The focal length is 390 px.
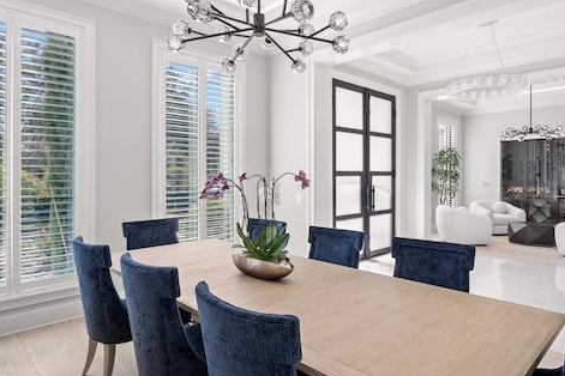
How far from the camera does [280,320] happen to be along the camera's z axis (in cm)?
97

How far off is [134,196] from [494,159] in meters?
8.58

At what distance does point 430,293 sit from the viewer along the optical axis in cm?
182

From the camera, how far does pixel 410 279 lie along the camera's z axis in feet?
7.46

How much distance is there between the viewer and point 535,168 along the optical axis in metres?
8.92

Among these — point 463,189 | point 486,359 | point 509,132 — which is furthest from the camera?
point 463,189

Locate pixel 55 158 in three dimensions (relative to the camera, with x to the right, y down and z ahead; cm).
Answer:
(-198, -26, 348)

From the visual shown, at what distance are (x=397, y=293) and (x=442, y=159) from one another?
7.41 meters

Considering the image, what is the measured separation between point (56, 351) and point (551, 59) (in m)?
6.34

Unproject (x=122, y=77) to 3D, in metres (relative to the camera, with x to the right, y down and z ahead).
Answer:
(-1.54, -1.08, 3.80)

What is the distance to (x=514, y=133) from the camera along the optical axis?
7496 millimetres

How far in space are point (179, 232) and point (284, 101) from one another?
6.61 feet

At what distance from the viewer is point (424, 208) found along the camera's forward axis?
646 centimetres

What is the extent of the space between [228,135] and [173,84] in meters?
0.86

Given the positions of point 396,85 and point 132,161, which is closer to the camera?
point 132,161

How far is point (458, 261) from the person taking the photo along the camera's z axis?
2.09 meters

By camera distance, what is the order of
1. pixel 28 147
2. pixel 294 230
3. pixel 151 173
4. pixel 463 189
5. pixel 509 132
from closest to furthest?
pixel 28 147 < pixel 151 173 < pixel 294 230 < pixel 509 132 < pixel 463 189

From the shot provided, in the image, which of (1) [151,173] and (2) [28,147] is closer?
(2) [28,147]

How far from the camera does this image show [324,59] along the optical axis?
4.39 metres

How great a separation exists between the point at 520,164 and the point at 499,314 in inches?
357

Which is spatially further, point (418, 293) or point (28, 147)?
point (28, 147)

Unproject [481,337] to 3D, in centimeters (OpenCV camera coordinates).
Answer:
(70, 52, 133)

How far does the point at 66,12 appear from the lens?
3.47 meters
